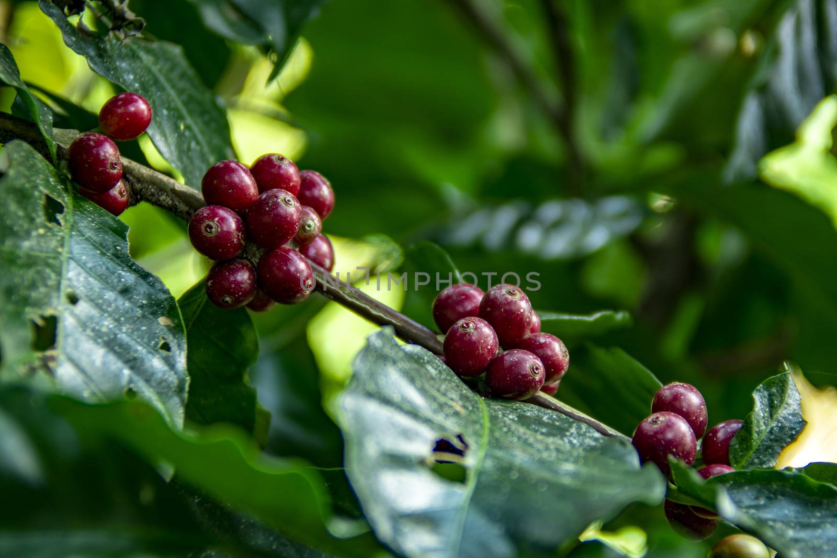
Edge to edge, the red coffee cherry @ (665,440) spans 1.2 centimeters.
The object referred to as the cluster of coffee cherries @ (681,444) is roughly 3.5 centimeters long.
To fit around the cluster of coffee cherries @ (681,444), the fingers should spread 2.3 centimeters.
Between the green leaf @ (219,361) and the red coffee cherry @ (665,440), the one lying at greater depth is the green leaf.
